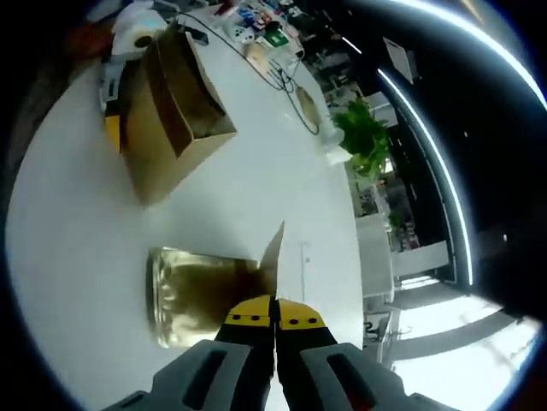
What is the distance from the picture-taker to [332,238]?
2.016ft

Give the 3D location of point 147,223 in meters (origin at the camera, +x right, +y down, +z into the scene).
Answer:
(-0.159, 0.015, 0.173)

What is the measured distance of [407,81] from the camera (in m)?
2.62

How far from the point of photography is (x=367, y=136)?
63.4 cm

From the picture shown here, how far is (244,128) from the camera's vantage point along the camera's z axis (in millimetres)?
371

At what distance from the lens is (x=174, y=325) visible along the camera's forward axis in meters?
0.14

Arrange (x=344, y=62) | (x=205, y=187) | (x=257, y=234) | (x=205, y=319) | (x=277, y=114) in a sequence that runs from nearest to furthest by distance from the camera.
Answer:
(x=205, y=319) < (x=205, y=187) < (x=257, y=234) < (x=277, y=114) < (x=344, y=62)

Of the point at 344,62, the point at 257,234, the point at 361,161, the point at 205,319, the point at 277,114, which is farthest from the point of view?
the point at 344,62

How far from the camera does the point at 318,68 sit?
4.54 meters

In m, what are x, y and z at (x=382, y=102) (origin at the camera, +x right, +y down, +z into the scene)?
(3.002, -3.216, 4.092)

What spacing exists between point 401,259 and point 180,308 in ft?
17.73

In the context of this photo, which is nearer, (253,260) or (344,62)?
(253,260)

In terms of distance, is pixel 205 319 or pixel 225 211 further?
pixel 225 211

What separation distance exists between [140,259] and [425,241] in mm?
6443

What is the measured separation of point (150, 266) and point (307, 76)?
5.199ft

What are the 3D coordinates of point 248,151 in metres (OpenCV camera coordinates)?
(-0.069, -0.122, 0.361)

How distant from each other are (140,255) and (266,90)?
581mm

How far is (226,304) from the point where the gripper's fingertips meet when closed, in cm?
13.6

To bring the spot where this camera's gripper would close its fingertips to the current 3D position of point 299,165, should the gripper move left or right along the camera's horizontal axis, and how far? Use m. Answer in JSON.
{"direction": "right", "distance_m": 0.044}

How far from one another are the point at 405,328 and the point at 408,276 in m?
2.78

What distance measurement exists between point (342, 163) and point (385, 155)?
0.42 m

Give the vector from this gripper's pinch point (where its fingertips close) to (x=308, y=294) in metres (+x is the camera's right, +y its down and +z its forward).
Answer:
(0.056, 0.153, 0.284)

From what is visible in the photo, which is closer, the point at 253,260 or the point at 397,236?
the point at 253,260

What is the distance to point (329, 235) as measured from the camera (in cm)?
59.9

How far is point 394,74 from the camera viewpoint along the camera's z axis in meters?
2.97

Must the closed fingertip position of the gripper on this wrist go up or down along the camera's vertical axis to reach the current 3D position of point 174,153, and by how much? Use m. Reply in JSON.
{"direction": "up", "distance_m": 0.092}

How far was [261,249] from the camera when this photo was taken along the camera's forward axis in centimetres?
32.3
